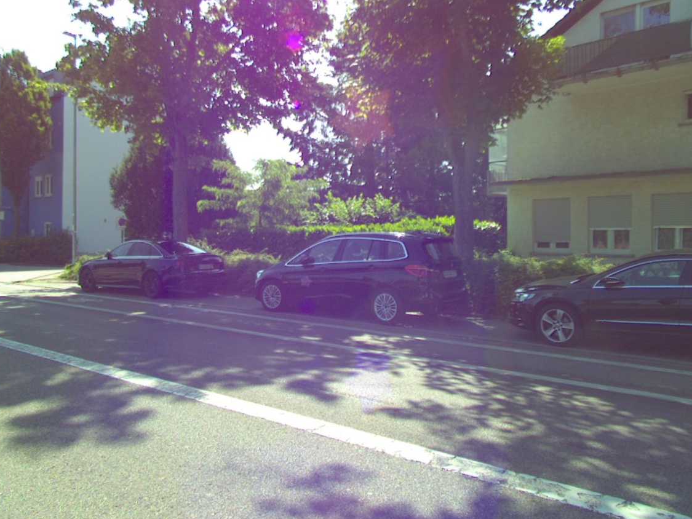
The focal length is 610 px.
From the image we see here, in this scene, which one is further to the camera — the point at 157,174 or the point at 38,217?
the point at 38,217

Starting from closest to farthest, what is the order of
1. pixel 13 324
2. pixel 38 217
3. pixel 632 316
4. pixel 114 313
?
1. pixel 632 316
2. pixel 13 324
3. pixel 114 313
4. pixel 38 217

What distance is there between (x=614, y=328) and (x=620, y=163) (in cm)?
1126

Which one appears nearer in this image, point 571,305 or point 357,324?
point 571,305

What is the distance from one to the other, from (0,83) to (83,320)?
85.7ft

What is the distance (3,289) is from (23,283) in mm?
2719

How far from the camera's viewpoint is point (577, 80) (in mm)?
18044

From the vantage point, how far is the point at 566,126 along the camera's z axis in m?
19.6

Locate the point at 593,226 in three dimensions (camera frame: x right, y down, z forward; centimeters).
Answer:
(745, -100, 1924)

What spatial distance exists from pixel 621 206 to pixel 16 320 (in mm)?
16329

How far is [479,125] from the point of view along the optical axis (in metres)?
12.9

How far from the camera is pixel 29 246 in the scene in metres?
31.2

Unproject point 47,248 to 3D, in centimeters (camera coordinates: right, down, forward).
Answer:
(-1622, -58, 3210)

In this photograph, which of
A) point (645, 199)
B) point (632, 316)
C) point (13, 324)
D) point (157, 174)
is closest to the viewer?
point (632, 316)

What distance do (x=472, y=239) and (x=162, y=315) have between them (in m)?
6.58

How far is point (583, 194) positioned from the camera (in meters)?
19.4

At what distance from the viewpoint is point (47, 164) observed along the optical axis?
112 feet

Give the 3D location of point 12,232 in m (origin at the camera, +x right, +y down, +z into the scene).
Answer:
(-19.91, -1.53, 35.16)

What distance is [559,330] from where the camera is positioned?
9253mm

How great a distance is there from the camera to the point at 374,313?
11.1 m

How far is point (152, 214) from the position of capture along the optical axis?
2476 cm

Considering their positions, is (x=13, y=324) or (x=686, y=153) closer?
(x=13, y=324)

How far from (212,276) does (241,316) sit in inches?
146
